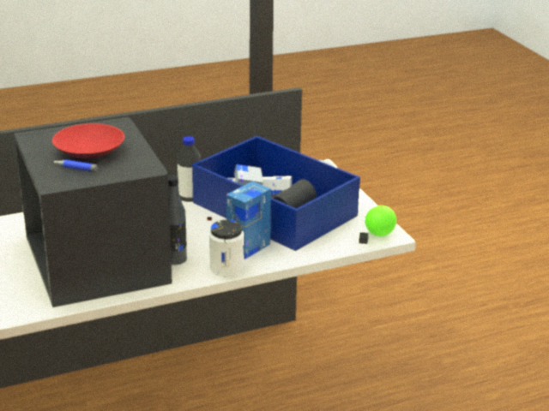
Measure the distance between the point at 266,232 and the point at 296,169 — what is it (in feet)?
1.075

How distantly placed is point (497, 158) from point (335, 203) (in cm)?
234.1

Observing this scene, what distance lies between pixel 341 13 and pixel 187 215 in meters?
3.556

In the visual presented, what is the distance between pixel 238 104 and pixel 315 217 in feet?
2.185

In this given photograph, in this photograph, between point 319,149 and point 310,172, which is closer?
point 310,172

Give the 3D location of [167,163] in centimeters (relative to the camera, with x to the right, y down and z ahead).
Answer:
(-33.0, -13.1, 320.1)

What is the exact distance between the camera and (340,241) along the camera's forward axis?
271.2cm

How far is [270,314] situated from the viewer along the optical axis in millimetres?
3635

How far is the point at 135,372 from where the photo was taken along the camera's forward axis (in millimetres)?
3415

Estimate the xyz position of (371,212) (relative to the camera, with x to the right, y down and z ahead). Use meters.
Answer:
(0.252, 0.019, 2.709)

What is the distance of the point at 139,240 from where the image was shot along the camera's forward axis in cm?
242.8

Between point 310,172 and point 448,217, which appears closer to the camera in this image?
point 310,172

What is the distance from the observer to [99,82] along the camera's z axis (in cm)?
566.0

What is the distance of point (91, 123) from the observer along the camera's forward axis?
2541 mm

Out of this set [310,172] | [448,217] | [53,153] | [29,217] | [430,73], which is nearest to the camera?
[53,153]

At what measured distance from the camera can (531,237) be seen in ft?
13.890

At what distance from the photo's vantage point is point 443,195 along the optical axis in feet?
14.919
